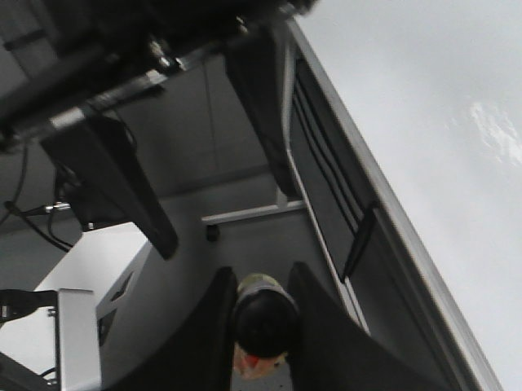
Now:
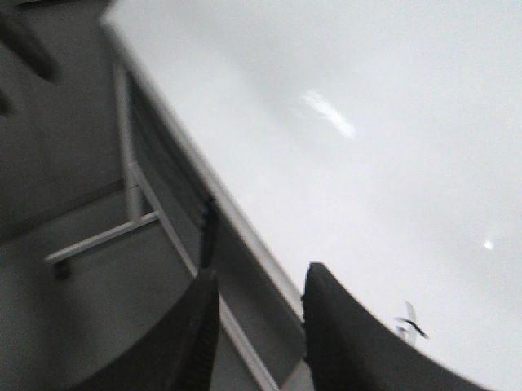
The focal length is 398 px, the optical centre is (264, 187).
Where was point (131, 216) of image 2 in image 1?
[278, 199]
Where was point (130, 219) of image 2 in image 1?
[276, 202]
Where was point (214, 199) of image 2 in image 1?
[380, 208]
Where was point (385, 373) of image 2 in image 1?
on the gripper
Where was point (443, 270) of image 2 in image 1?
out of view
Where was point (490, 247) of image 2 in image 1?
out of view
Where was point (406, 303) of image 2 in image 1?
out of view
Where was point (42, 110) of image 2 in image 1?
[222, 88]
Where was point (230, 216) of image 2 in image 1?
[397, 232]
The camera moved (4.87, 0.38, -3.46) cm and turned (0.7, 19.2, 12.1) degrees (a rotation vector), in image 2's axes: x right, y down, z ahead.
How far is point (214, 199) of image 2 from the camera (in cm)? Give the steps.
Match in image 1: (380, 208)
Lens distortion: small
Corrected for the turn = (380, 208) rotated by (-0.7, -19.2, -12.1) degrees = (247, 202)
Shift in x = 247 − 214 = 33 px
Pixels from centre = 247 − 264 = -17 px
Depth = (focal length × move right − pixels from centre × move ahead) / shift = (398 × 4.87 − (-17) × (-3.46)) / 33 = (1938.26 − 58.82) / 33 = 1879.44 / 33 = 57.0 cm
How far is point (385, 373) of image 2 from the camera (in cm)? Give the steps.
Match in image 1: it moves with the camera, so can't triangulate
Depth by eye ≈ 6.5 cm
